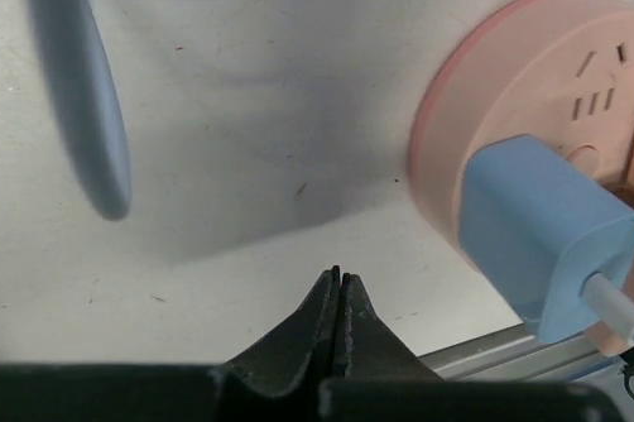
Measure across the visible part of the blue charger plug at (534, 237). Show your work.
Actual size: about 4.0 cm
Edge pixels: (497, 289), (581, 174)
Apparent size = sqrt((581 - 497)^2 + (289 - 174)^2) = 142 px
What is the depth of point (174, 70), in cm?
12.4
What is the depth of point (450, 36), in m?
0.150
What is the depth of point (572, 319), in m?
0.134
